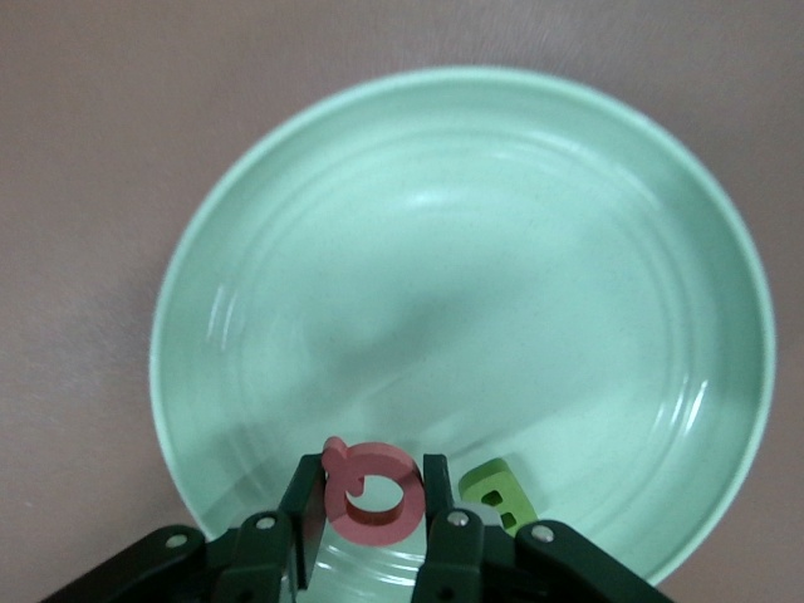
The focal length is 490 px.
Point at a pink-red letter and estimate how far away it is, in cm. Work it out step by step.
Location: (342, 493)
Edges: (373, 442), (373, 545)
Size in pixels = 545 - 442 = 103 px
Real size ≈ 3.3 cm
Distance from the camera = focal length * real size / size in pixels = 490 * 3.3 / 103 = 15.7 cm
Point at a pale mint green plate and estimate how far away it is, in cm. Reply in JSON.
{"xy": [476, 251], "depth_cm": 16.6}
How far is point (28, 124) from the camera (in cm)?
16.0
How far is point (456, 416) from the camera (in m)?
0.180
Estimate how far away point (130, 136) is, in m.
0.161
